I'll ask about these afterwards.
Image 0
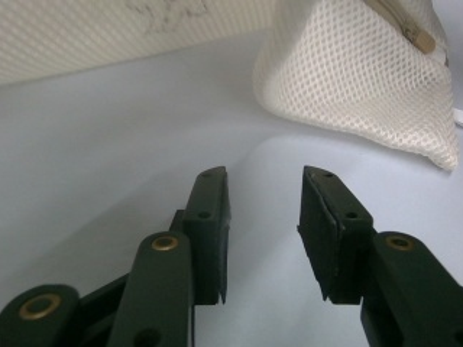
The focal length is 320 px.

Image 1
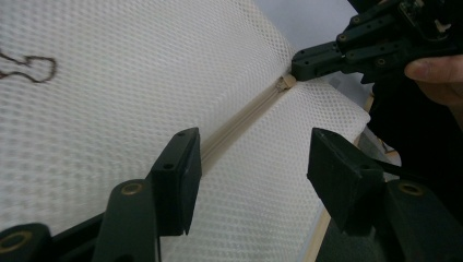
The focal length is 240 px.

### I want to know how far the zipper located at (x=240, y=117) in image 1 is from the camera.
Approximately 18.9 cm

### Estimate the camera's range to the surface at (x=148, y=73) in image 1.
Approximately 16.4 cm

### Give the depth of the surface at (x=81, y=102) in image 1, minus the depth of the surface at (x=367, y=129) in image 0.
-4.2 cm

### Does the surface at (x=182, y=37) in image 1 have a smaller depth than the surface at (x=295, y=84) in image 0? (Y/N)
N

